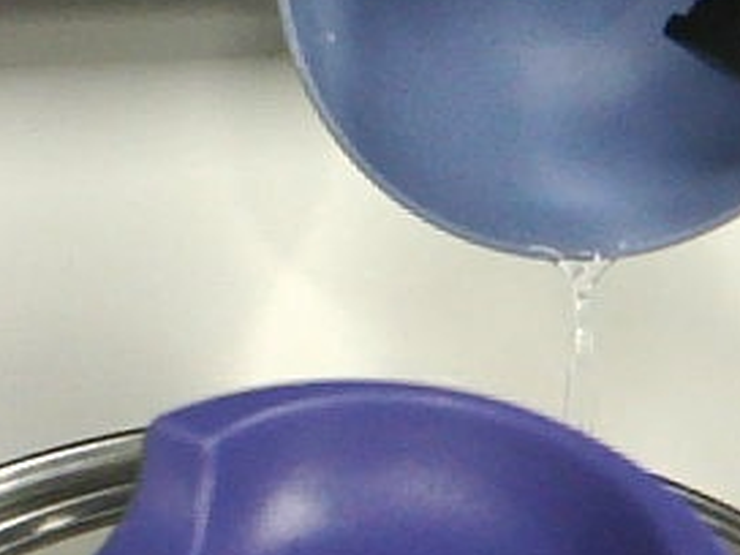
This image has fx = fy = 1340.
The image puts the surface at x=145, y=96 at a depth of forty-nine centimetres.
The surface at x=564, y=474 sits twelve centimetres from the camera.
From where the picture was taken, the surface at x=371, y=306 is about fifty-five centimetres away.
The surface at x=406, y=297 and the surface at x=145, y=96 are fourteen centimetres apart.
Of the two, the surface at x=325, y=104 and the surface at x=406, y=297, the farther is the surface at x=406, y=297.
